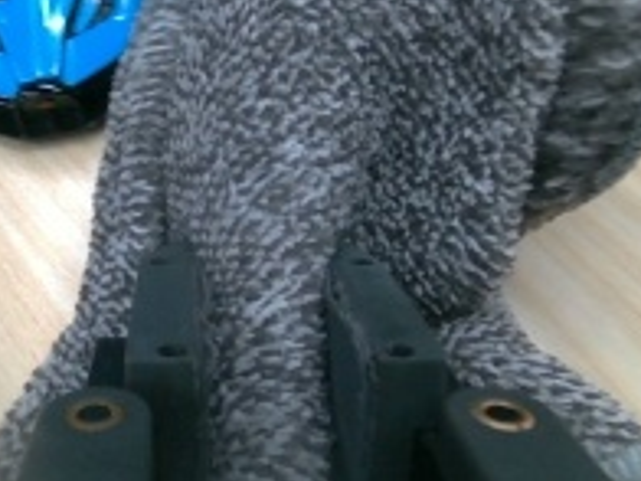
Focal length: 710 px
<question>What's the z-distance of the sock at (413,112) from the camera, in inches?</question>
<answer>The camera is 3.5 in from the sock at (413,112).</answer>
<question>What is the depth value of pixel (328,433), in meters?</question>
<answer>The depth is 0.078 m.</answer>
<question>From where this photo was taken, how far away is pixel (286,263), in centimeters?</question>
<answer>Approximately 8.2 cm.</answer>
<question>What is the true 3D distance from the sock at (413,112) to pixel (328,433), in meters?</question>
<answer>Approximately 0.039 m.</answer>
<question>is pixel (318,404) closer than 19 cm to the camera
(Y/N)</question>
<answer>Y.</answer>
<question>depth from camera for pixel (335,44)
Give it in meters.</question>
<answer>Approximately 0.087 m.</answer>
